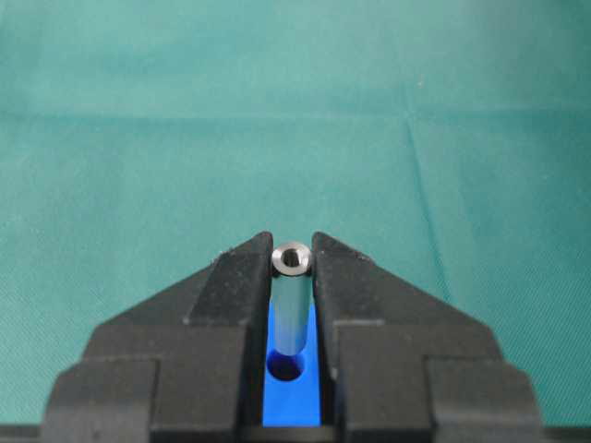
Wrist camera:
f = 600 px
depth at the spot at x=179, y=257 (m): 0.282
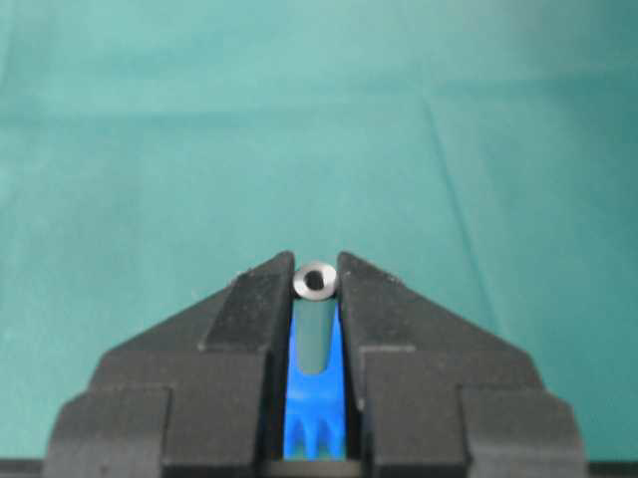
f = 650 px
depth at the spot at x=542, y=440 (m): 0.079
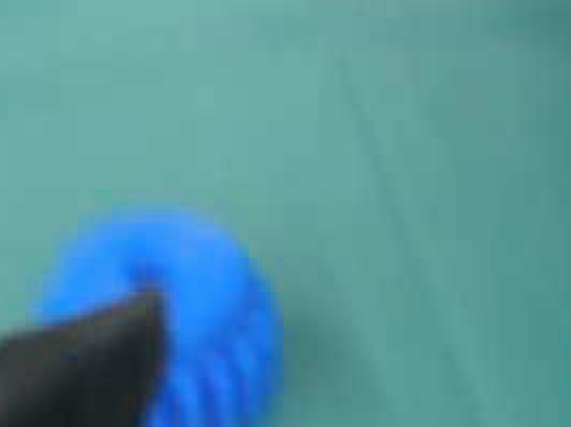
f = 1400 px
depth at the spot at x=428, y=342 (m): 0.409
